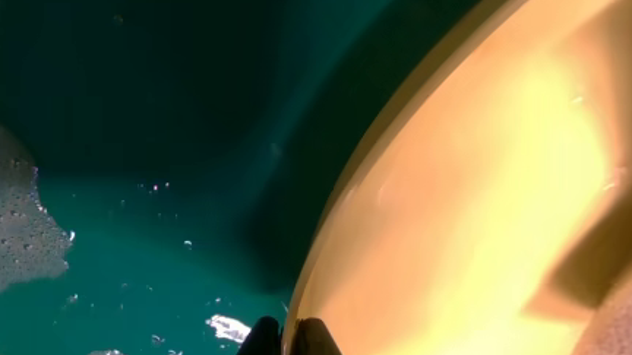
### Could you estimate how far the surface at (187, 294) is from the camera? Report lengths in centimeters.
Approximately 10.5 centimeters.

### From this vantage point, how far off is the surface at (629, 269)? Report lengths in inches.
Somewhere near 4.7 inches.

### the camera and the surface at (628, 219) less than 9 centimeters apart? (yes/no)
no

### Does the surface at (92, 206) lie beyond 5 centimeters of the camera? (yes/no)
yes

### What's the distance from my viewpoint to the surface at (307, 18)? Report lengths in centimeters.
7.8 centimeters, roughly.

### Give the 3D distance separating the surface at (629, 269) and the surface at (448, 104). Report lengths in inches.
Best guess: 2.7 inches.

